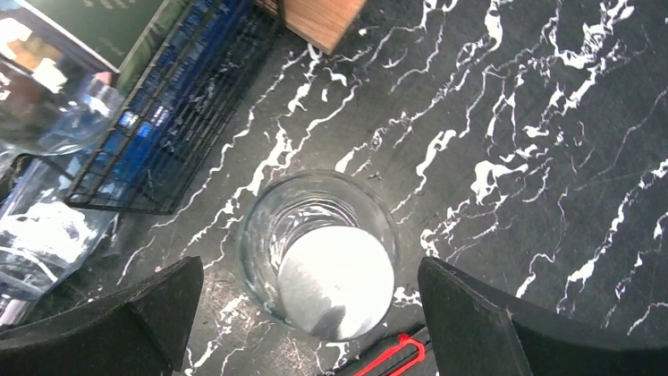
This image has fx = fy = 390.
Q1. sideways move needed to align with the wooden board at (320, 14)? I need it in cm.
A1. right: 1.1

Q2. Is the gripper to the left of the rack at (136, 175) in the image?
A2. No.

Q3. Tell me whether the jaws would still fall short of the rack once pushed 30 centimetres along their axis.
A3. No.

